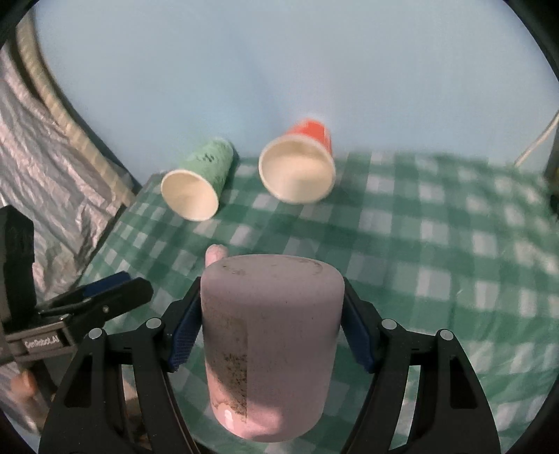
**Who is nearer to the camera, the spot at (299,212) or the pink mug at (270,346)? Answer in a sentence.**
That would be the pink mug at (270,346).

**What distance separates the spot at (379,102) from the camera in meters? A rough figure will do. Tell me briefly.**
Roughly 0.22 m from the viewpoint.

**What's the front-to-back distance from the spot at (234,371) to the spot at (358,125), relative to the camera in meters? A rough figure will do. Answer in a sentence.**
The gap is 0.19 m.

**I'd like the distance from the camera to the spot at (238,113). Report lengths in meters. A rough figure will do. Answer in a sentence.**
I'd say 0.30 m.

